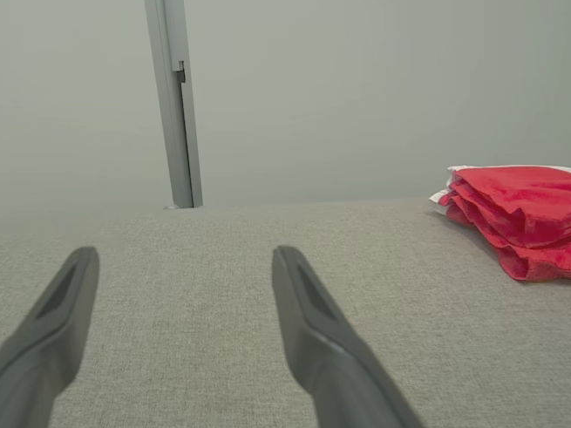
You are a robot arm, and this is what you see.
How far would I have to move to get from the folded red garment near <570, 225> to the spot at pixel <115, 34> in a straight line?
=> 65.0 cm
Which has the larger depth value, the folded red garment near <570, 225> or the spot at pixel <216, 318>?
=> The folded red garment near <570, 225>
From the camera, how far is the spot at pixel <115, 34>?
=> 67.5 cm
Measure the spot at pixel <208, 67> to the spot at pixel <108, 13>, straight line.
=> 18.7 cm
How far would I have to move to get from the spot at pixel <390, 2> to the spot at pixel <386, 145> in a straight line?
=> 21.4 cm
Along the viewing direction, how far away is the spot at pixel <553, 23>?
=> 70.3 cm
Range to the spot at pixel <386, 145>?
=> 76.6 cm
